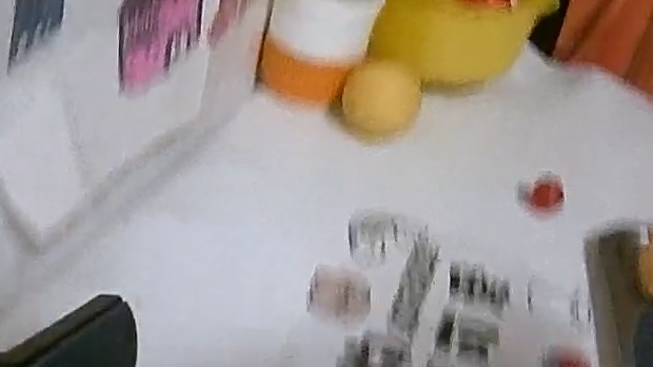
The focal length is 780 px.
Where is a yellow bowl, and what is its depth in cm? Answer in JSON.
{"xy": [451, 41], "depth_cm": 63.5}
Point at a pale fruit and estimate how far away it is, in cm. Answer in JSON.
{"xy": [380, 93], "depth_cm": 56.4}
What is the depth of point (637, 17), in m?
1.02
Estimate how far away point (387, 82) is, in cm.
56.7
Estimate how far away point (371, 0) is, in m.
0.57
